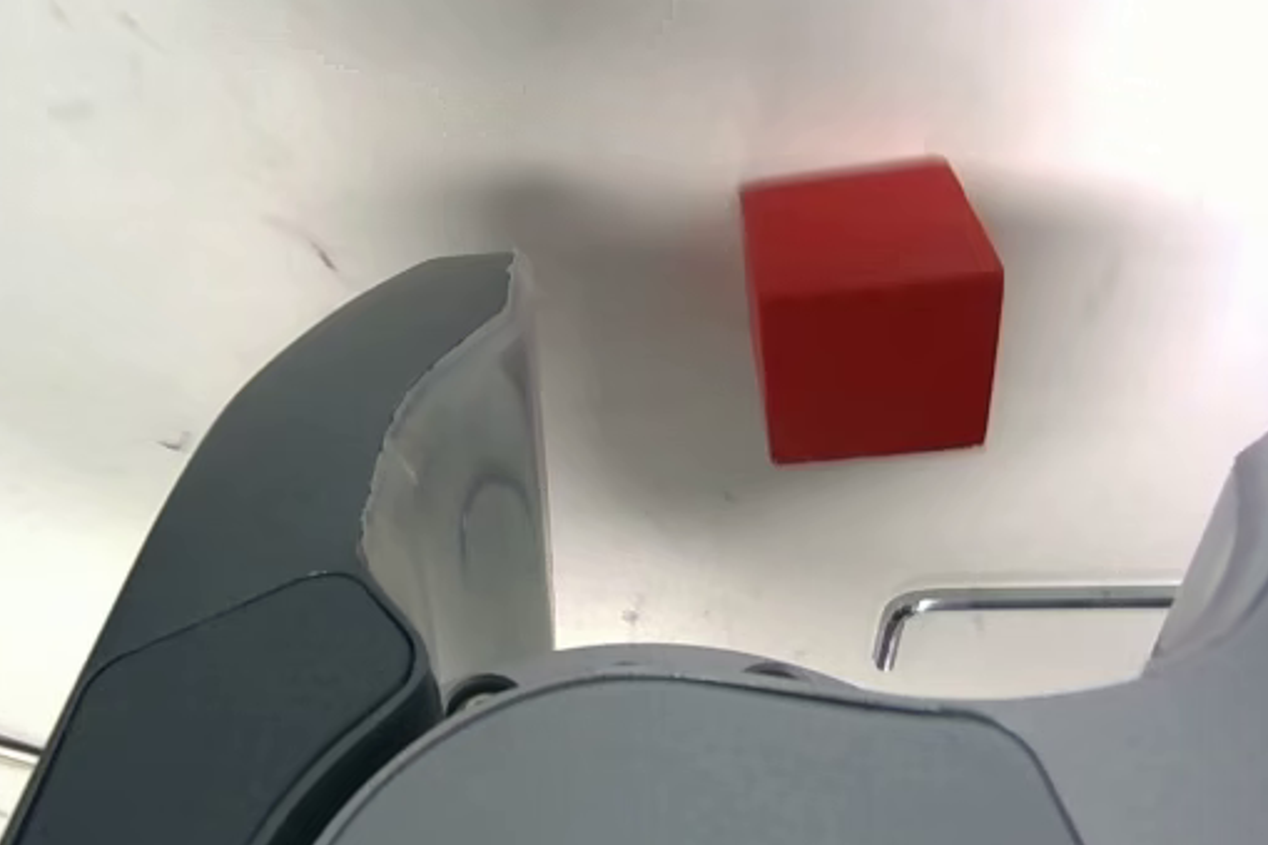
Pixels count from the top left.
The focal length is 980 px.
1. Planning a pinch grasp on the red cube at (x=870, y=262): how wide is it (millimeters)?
40
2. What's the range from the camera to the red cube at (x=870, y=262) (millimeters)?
163
